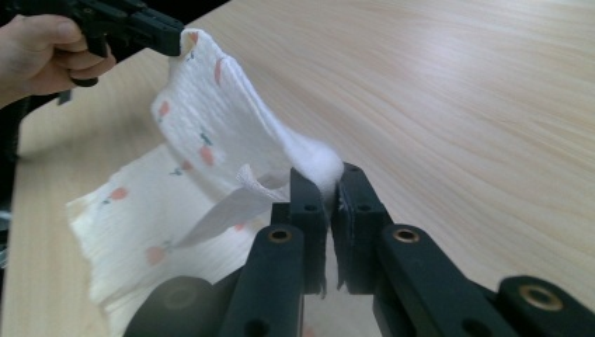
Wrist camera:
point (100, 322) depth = 0.219 m
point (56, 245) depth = 0.280 m
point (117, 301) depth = 0.226 m
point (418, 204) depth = 0.211 m
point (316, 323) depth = 0.181 m
